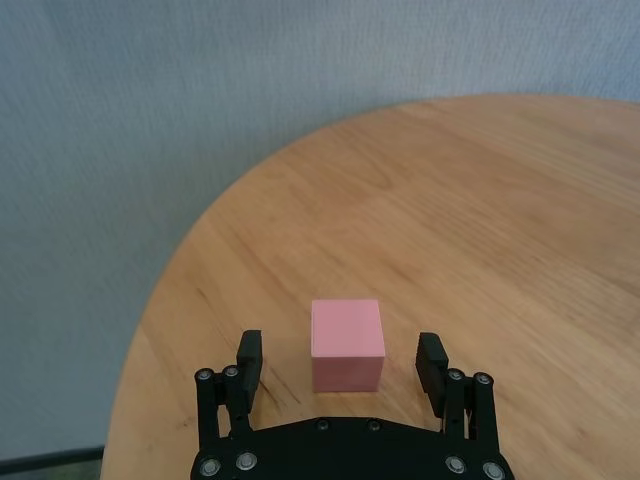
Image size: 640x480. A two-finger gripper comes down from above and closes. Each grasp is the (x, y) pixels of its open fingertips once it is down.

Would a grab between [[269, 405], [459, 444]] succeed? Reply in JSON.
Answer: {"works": false, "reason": "slips"}

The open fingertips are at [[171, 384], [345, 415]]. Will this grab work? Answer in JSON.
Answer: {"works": false, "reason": "slips"}

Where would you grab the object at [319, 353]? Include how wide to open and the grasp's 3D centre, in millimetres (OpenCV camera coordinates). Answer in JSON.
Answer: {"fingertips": [[288, 356], [400, 355]], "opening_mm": 52, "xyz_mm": [14, 53, 184]}

